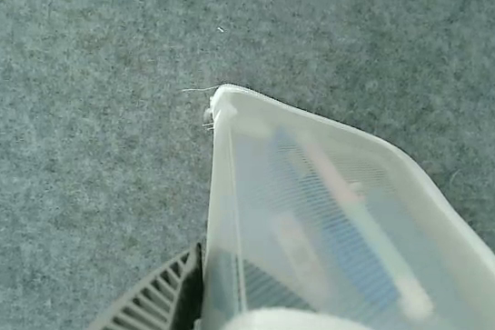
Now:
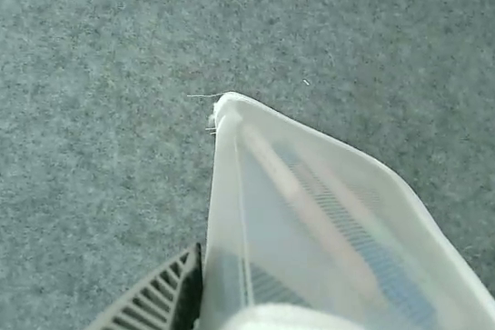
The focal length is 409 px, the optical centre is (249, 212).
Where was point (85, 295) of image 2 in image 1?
[29, 284]
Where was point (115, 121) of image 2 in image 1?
[26, 102]
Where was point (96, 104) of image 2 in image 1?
[3, 87]
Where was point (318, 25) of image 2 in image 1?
out of view
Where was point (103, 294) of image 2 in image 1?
[47, 280]
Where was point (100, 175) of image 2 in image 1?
[20, 160]
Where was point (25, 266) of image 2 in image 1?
out of view
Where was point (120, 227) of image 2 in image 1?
[51, 211]
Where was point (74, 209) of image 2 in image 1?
[0, 200]
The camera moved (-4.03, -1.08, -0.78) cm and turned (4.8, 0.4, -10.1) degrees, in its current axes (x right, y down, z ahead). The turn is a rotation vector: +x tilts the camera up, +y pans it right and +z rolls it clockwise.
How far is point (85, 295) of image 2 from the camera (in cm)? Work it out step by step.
Same point in image 1: (29, 284)
Lens distortion: small
Without the rotation = (29, 284) rotated by (-4.8, -0.4, 10.1) degrees = (10, 279)
Disparity in x = 10 − 85 = -75 px
Pixels from centre = 10 − 249 = -239 px
Depth = (focal length × move right − pixels from centre × move ahead) / disparity = (409 × (-4.03) − (-239) × (-0.78)) / (-75) = (-1648.27 − 186.42) / (-75) = -1834.69 / (-75) = 24.5 cm
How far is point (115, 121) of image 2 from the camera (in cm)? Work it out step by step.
Same point in image 1: (26, 102)
Lens distortion: small
Without the rotation = (26, 102) rotated by (-4.8, -0.4, 10.1) degrees = (47, 101)
Disparity in x = 47 − 115 = -68 px
Pixels from centre = 47 − 249 = -202 px
Depth = (focal length × move right − pixels from centre × move ahead) / disparity = (409 × (-4.03) − (-202) × (-0.78)) / (-68) = (-1648.27 − 157.56) / (-68) = -1805.83 / (-68) = 26.6 cm
